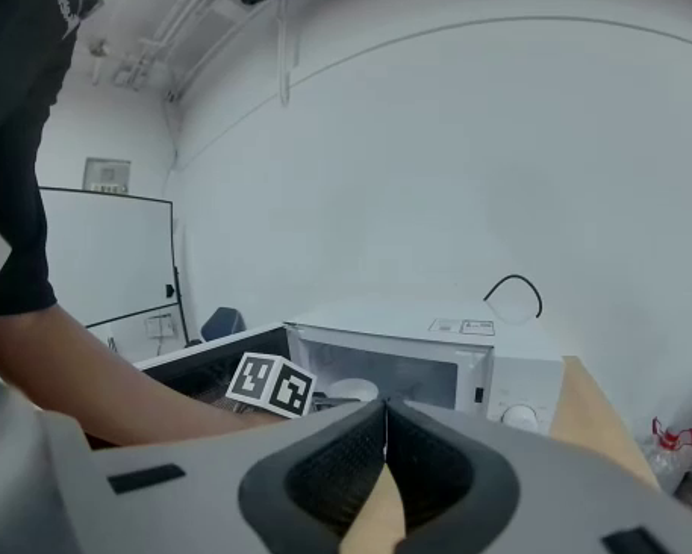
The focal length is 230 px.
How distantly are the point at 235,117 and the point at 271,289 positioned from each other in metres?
1.197

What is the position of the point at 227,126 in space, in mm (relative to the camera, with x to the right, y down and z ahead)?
(-853, -1031, 1397)

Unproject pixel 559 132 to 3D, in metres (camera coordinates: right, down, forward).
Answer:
(0.657, -0.484, 0.467)

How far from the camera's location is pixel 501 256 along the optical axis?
622 millimetres

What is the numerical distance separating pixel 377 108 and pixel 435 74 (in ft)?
0.860

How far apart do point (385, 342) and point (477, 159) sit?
27.47 inches

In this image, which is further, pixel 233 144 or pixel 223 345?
pixel 233 144

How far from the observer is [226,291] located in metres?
1.492

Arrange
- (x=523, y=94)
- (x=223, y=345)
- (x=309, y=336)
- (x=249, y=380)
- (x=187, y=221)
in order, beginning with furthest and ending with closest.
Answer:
(x=187, y=221) → (x=523, y=94) → (x=309, y=336) → (x=223, y=345) → (x=249, y=380)

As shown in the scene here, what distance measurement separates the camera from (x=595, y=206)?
0.434 m

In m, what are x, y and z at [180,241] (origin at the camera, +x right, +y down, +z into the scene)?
(-1.482, -0.317, 1.890)

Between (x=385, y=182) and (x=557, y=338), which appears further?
(x=385, y=182)

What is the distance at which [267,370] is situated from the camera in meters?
0.259

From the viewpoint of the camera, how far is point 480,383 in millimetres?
231

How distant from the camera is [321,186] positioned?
982 millimetres

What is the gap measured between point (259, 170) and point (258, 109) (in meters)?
0.420

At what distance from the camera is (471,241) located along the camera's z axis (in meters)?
0.673

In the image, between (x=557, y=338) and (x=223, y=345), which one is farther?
(x=557, y=338)

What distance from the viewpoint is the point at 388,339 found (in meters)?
0.297

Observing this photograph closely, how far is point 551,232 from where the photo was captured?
1.725 feet

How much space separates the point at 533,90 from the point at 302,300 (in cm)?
127.9

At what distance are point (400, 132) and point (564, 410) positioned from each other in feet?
3.279

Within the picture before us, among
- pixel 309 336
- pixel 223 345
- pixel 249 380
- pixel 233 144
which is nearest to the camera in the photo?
pixel 249 380
